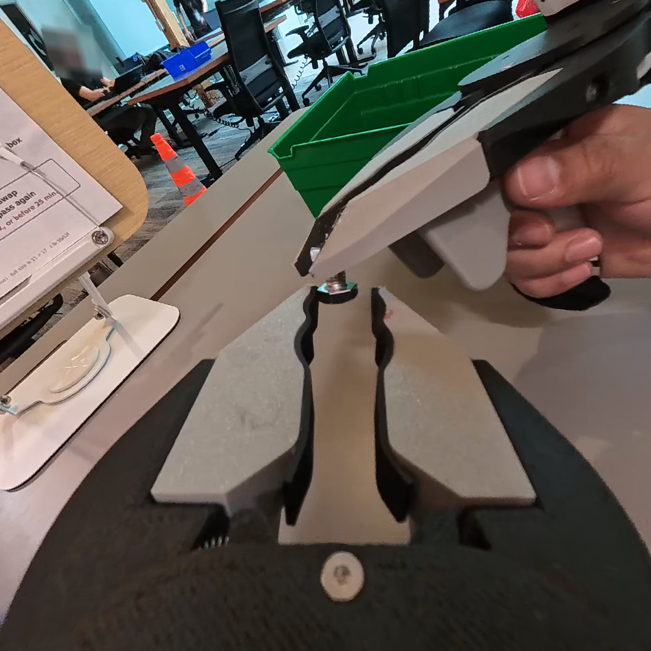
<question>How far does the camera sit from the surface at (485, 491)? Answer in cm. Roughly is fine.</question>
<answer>6 cm</answer>
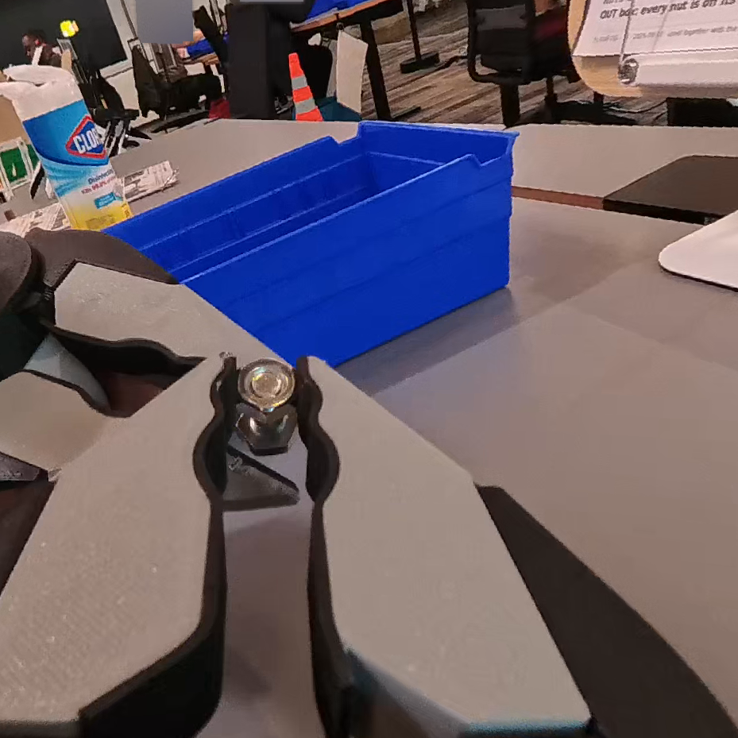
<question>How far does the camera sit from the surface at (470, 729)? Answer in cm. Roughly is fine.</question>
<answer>6 cm</answer>
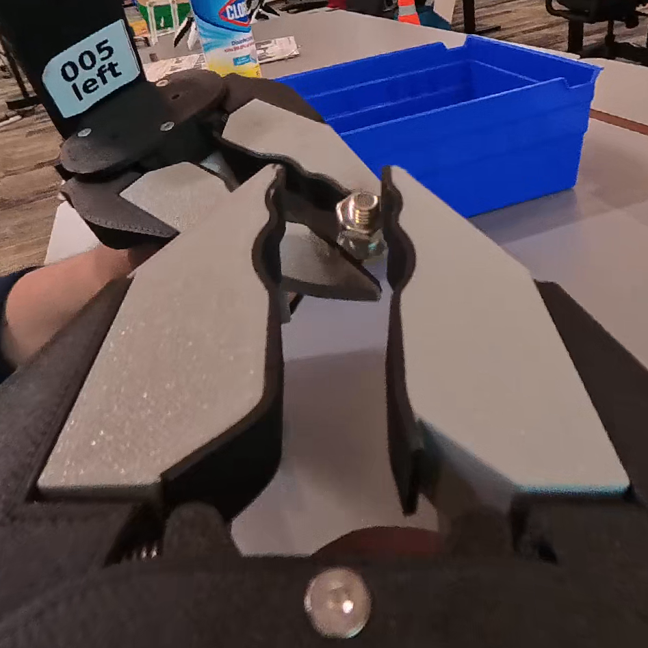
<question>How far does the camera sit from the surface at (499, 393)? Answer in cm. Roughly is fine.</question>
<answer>8 cm</answer>
